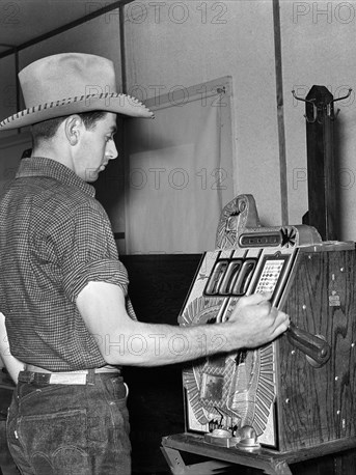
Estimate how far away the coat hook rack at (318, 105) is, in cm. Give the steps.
Opposite edges: (294, 99), (351, 88)
True size ≈ 16.9 cm
Size in the image = √((351 - 294)² + (99 - 88)²) = 58 px
Focal length ≈ 870 px
Distance from the camera = focal length · true size / size in the image = 870 · 16.9 / 58 = 253.5 cm
